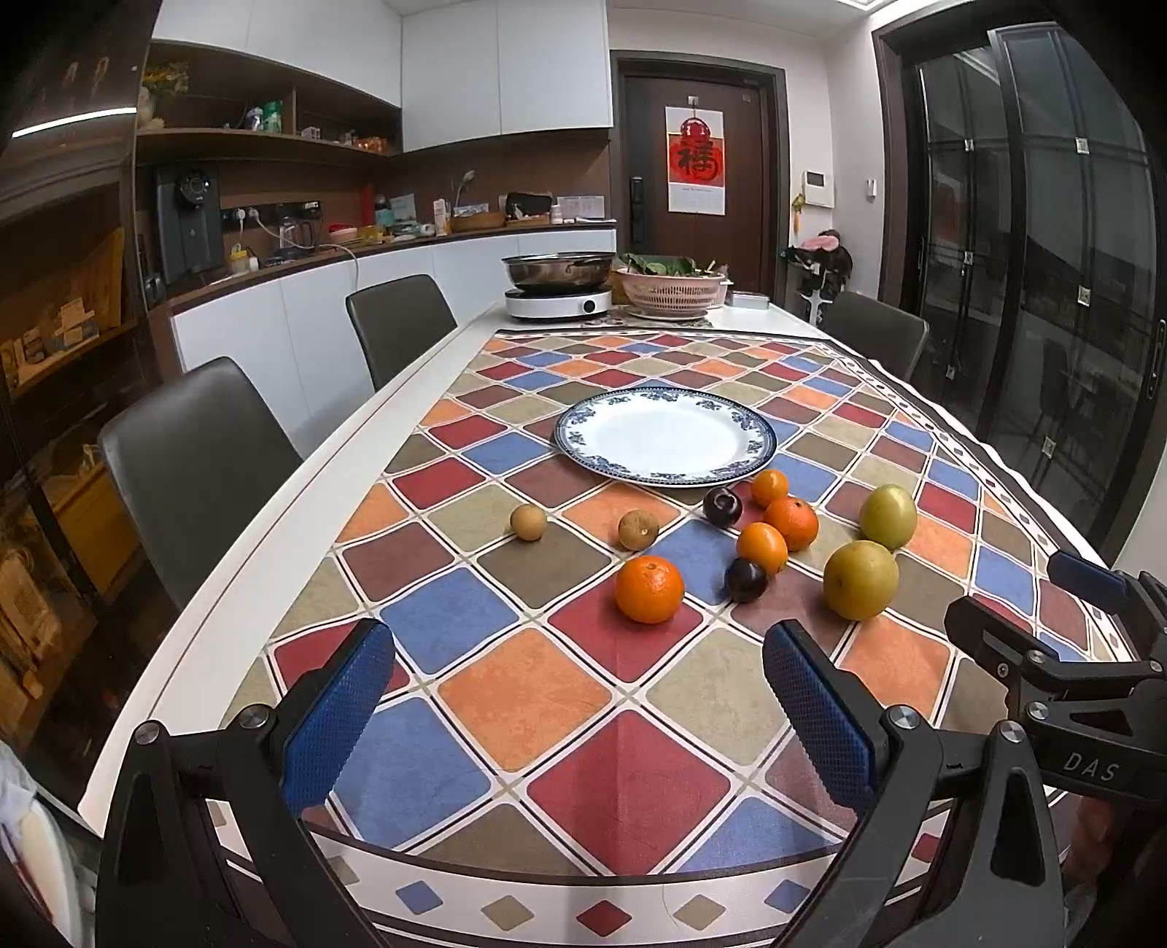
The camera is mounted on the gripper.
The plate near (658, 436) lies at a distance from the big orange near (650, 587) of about 237 mm.
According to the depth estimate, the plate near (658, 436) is 443 mm from the camera.
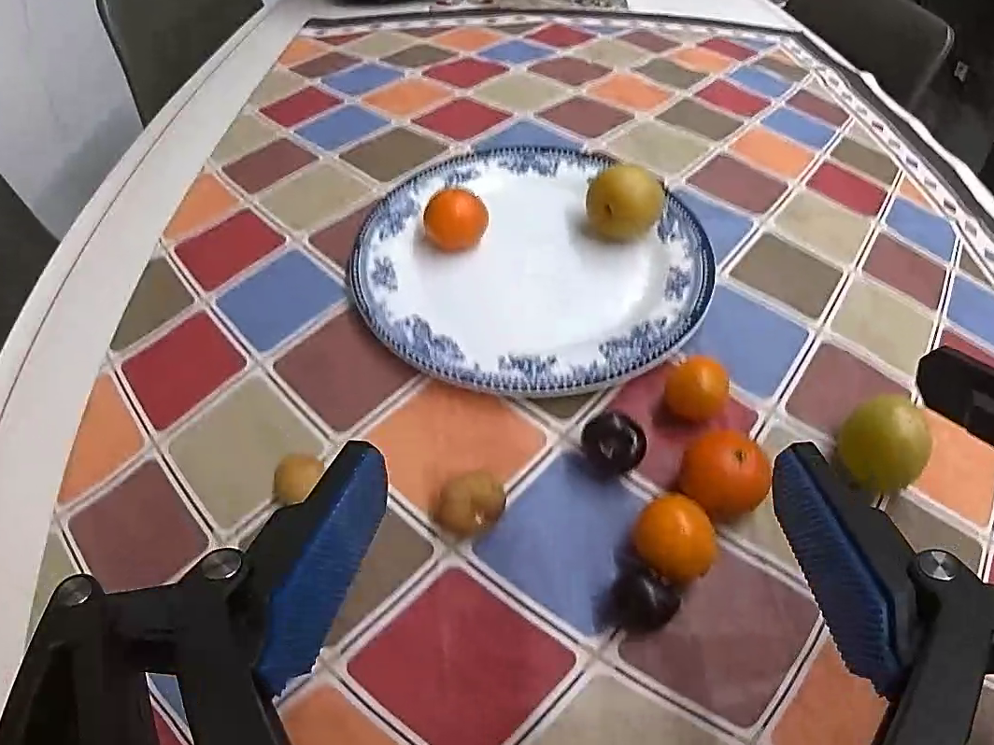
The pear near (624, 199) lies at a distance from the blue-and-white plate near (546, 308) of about 81 mm.
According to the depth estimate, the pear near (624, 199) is 341 mm from the camera.
